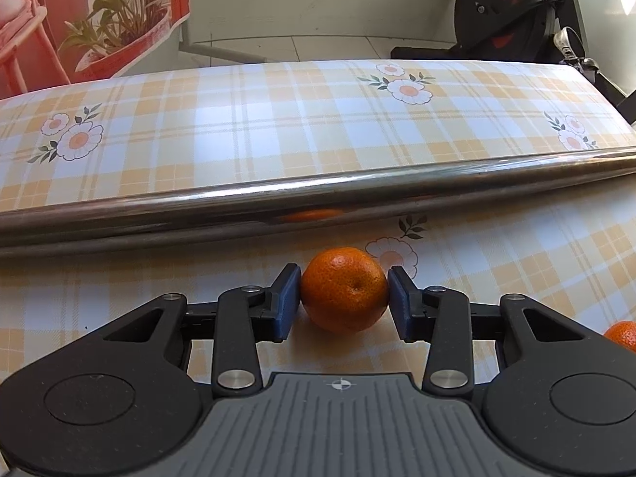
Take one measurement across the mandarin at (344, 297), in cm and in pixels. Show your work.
True span ≈ 3.5 cm
Edge pixels: (335, 248), (352, 332)
Span in the image = √((352 - 335)² + (332 - 248)²) = 86 px
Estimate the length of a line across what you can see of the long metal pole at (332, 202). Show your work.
True span ≈ 2.6 cm
Edge pixels: (330, 174), (335, 224)
Span in the image = √((335 - 330)² + (224 - 174)²) = 50 px
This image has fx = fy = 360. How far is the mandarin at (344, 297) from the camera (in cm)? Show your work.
Distance = focal length × true span / span in the image = 360 × 3.5 / 86 = 14.7 cm
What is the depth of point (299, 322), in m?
0.163
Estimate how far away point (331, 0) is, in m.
1.175
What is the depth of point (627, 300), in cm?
19.3
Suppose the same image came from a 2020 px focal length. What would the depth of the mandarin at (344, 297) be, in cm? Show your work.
Distance = focal length × true span / span in the image = 2020 × 3.5 / 86 = 82.2 cm
